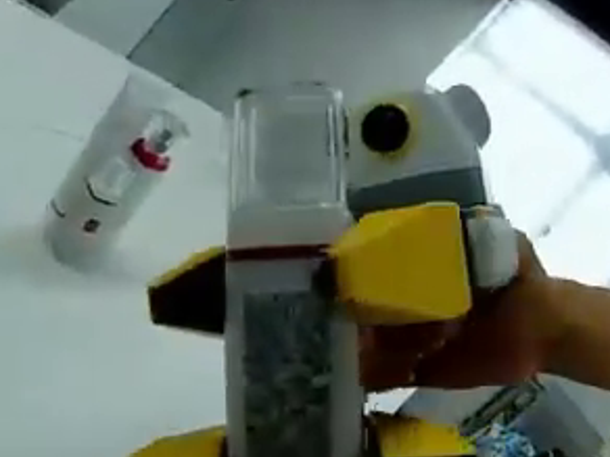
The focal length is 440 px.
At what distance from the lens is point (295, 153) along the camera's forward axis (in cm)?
9.0

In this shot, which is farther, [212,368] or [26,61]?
[26,61]

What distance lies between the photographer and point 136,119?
0.38 m

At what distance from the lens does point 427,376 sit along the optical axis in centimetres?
21.7

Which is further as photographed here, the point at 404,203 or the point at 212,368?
the point at 212,368

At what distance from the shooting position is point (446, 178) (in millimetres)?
187

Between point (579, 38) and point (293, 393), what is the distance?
122.93 inches

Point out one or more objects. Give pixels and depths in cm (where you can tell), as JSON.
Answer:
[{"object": "red collar", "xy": [151, 155], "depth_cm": 40.3}, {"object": "tall clear bottle", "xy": [293, 345]}]

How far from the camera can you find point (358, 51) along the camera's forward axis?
2820mm

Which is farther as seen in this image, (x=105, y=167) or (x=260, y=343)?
(x=105, y=167)

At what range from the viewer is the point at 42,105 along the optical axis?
57.8 centimetres

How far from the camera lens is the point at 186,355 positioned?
0.42 m

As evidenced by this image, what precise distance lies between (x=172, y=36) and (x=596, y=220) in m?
3.46

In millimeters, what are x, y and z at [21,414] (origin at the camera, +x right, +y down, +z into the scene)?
(-188, 125, 231)

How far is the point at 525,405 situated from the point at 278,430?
2.16 metres

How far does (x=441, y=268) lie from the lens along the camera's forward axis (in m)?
0.10

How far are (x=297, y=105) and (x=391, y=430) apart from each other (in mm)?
78

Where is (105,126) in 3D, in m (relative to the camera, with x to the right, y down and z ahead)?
(-0.175, -0.090, 0.353)
